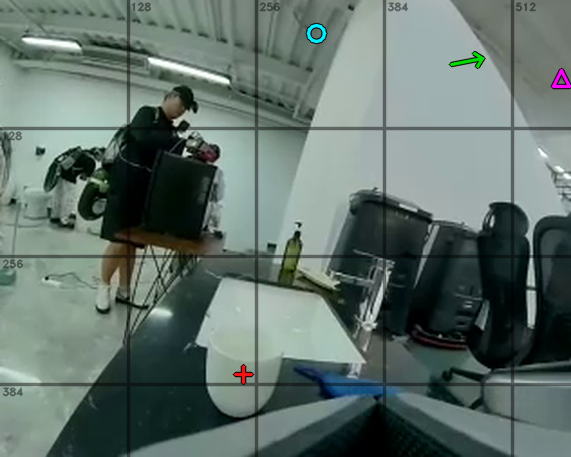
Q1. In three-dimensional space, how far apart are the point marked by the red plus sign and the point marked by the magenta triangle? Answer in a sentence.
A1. A straight line from the point marked by the red plus sign to the point marked by the magenta triangle would be 5.37 m long.

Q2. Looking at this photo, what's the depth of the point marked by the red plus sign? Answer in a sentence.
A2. As far as I can tell, the point marked by the red plus sign is 0.25 m from the camera.

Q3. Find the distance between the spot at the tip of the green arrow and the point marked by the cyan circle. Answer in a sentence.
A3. The distance from the spot at the tip of the green arrow to the point marked by the cyan circle is 1.91 m.

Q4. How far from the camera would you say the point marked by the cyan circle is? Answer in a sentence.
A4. The point marked by the cyan circle lies at roughly 2.69 m from the camera.

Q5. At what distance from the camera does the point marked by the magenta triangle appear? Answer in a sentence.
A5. Along the camera's viewing axis, the point marked by the magenta triangle is 2.59 m out.

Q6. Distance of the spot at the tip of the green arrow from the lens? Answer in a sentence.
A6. The spot at the tip of the green arrow has a depth from the camera of 2.40 m.

